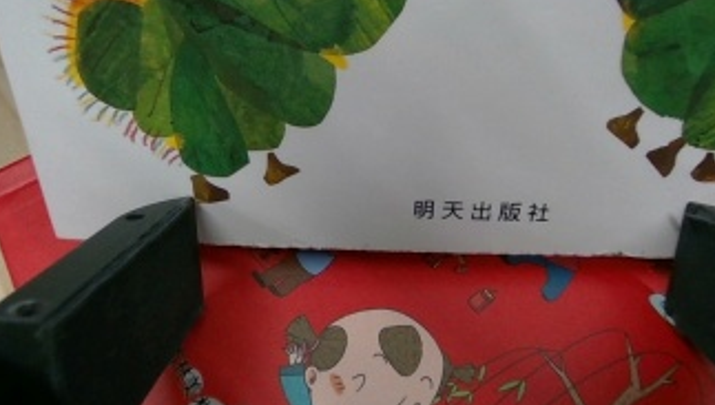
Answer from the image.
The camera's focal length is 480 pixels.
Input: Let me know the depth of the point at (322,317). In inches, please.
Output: ~3.7 inches
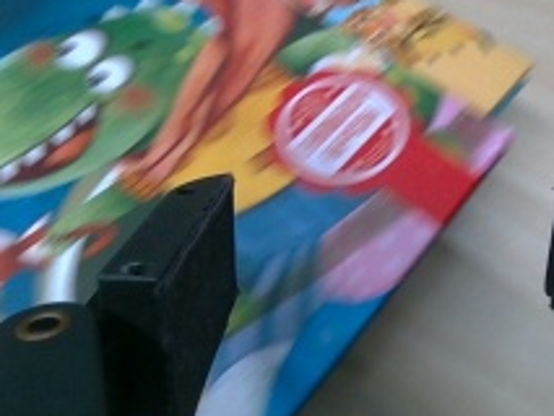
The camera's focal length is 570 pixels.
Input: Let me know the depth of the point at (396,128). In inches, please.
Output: ~5.7 inches
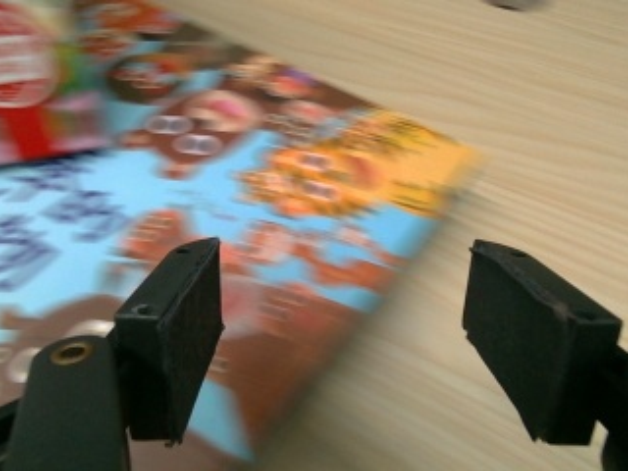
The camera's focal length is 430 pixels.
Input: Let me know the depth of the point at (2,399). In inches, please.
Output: ~4.2 inches
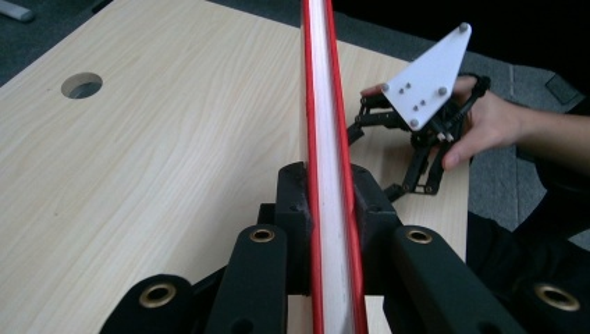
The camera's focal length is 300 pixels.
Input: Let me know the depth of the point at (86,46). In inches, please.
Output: ~17.2 inches
